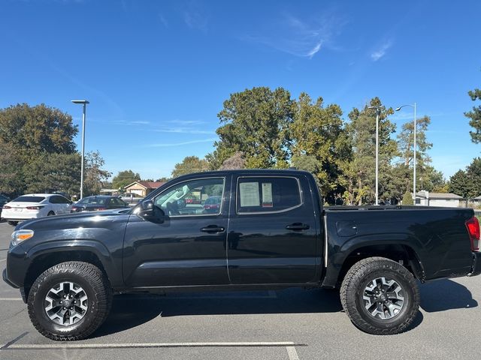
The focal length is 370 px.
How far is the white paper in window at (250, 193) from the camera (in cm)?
473.4
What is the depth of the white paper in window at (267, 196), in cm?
473.4
